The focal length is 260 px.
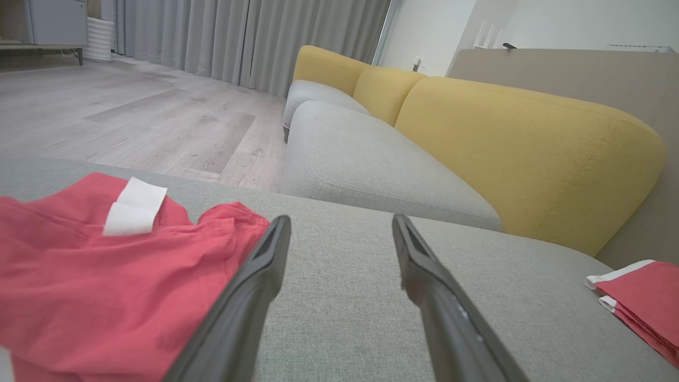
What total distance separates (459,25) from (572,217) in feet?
5.132

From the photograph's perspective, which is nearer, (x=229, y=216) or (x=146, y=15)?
(x=229, y=216)

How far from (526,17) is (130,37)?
12.184 feet

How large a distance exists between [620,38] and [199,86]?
9.853 ft

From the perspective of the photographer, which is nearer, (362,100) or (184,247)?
(184,247)

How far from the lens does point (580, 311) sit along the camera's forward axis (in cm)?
29.3

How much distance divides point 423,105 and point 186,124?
4.422ft

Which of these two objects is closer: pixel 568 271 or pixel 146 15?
pixel 568 271

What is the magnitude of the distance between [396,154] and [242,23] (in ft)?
10.269

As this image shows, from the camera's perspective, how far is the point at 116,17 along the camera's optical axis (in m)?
2.613

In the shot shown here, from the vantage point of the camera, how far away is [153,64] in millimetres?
2810

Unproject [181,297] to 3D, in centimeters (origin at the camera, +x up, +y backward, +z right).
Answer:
(-5.4, -14.5, -9.0)

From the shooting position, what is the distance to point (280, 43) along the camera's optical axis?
3053 millimetres

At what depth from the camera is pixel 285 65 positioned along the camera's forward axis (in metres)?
3.174

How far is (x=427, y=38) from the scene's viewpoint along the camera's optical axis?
2005mm

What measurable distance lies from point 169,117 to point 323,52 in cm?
159.7

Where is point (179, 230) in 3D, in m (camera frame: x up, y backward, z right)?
(-0.019, -0.173, -0.108)

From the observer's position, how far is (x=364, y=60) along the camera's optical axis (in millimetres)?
3276

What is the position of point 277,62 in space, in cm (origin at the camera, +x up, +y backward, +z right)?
(171.6, -314.3, -76.2)

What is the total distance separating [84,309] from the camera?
0.118 metres

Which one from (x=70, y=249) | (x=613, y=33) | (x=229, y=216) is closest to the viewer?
(x=70, y=249)

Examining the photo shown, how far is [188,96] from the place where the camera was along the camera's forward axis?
6.787 feet

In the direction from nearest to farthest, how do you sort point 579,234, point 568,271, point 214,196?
point 214,196 < point 568,271 < point 579,234
